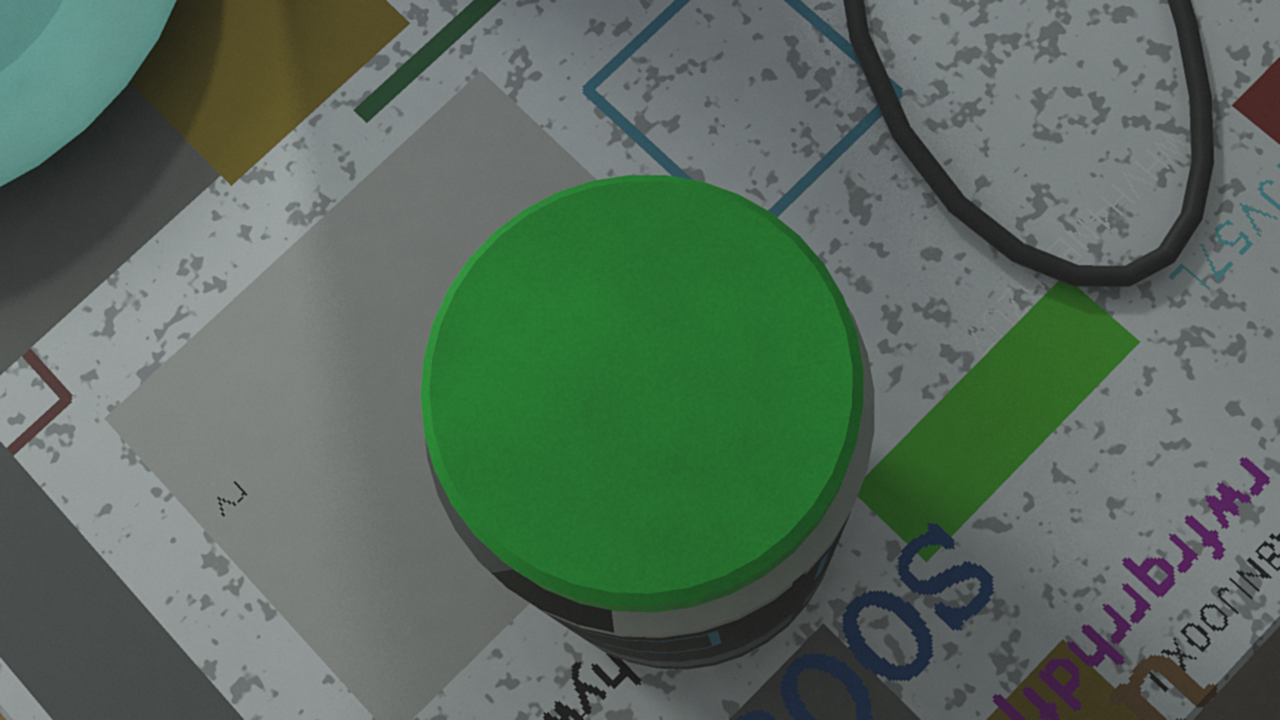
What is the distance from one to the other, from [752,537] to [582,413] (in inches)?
1.40

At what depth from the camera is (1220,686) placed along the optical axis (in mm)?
383

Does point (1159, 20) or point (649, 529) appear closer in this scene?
point (649, 529)

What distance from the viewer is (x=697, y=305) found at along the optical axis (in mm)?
262

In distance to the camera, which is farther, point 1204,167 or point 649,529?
point 1204,167

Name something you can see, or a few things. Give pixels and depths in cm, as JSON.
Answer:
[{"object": "jar", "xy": [650, 416], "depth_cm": 25.8}]

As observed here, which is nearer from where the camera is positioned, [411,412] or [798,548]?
[798,548]

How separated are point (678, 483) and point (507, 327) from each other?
0.040 meters

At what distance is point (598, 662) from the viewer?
39.4 centimetres

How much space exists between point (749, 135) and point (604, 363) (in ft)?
0.596

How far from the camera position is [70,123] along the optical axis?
424 millimetres

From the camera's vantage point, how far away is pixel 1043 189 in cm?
41.7

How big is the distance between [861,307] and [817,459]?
16.4 cm

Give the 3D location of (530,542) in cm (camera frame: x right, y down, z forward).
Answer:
(-1.8, 3.1, 25.4)

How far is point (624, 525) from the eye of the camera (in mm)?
254

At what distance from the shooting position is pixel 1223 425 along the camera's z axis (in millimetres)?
397

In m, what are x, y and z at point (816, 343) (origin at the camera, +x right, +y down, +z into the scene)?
(0.030, -0.003, 0.259)

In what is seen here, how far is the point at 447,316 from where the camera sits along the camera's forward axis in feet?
0.869
